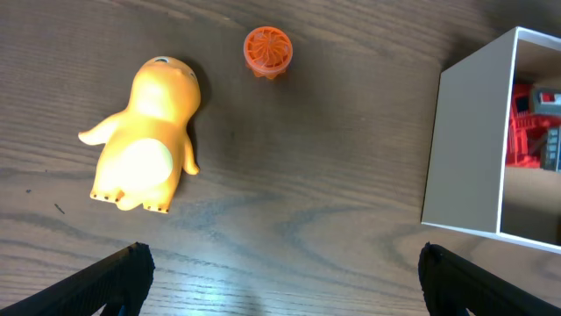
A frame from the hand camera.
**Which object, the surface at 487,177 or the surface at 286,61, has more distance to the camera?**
the surface at 286,61

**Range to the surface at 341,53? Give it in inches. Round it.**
approx. 13 inches

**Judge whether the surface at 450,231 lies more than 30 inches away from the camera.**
no

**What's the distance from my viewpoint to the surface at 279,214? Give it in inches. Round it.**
approx. 12 inches

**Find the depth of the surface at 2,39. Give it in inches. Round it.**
approx. 11 inches

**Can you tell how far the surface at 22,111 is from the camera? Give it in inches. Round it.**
approx. 11 inches

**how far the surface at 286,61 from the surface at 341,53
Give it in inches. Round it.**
approx. 3 inches

